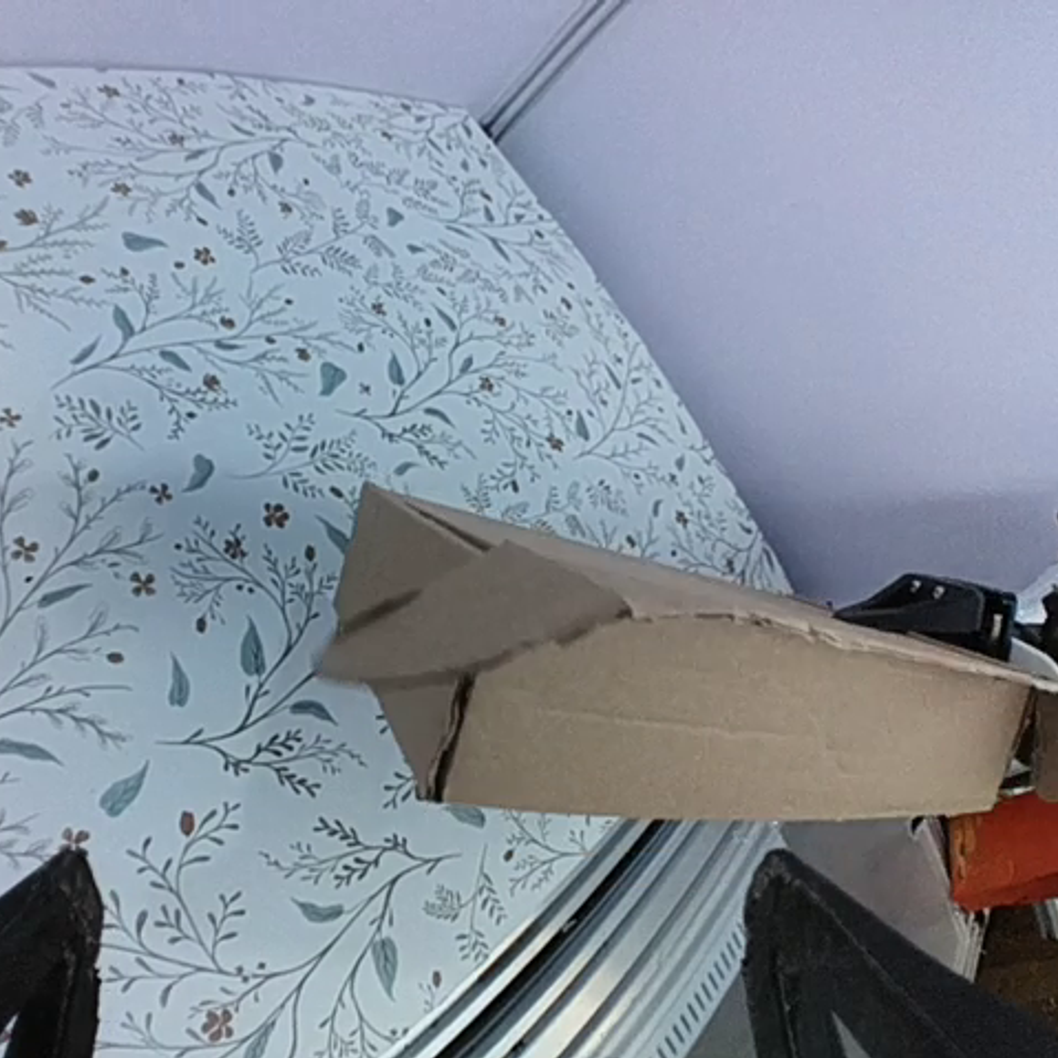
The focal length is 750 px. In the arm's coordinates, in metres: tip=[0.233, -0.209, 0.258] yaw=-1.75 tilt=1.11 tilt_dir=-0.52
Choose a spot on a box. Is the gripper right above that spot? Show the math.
Box: at (557, 674)
Going straight down, the gripper lands at: (82, 909)
Gap right in the image ≈ 0.065 m
Gap up in the image ≈ 0.061 m
Image right, in the arm's axes = (cos(yaw), sin(yaw)) = (cos(-1.75), sin(-1.75)) = (-0.178, -0.984)
Image up, in the arm's axes = (-sin(yaw), cos(yaw)) = (0.984, -0.178)
Move = gap right × image right + gap up × image up = 0.065 × (-0.178, -0.984) + 0.061 × (0.984, -0.178) = (0.048, -0.075) m
Target = tip + move = (0.233, -0.209) + (0.048, -0.075) = (0.281, -0.284) m
Distance to move = √(0.048² + (-0.075)²) = 0.089 m
Lined up (within 0.02 m)? 0.089 ≥ 0.02, so no
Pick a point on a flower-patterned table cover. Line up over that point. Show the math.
Flower-patterned table cover: at (82, 341)
Going straight down, the gripper lands at: (82, 909)
Gap right in the image ≈ -0.066 m
Gap up in the image ≈ 0.297 m
Image right, in the arm's axes = (cos(yaw), sin(yaw)) = (cos(-1.75), sin(-1.75)) = (-0.178, -0.984)
Image up, in the arm's axes = (-sin(yaw), cos(yaw)) = (0.984, -0.178)
Move = gap right × image right + gap up × image up = -0.066 × (-0.178, -0.984) + 0.297 × (0.984, -0.178) = (0.304, 0.012) m
Target = tip + move = (0.233, -0.209) + (0.304, 0.012) = (0.537, -0.197) m
Distance to move = √(0.304² + 0.012²) = 0.304 m
Lined up before the move (within 0.02 m)? 0.304 ≥ 0.02, so no
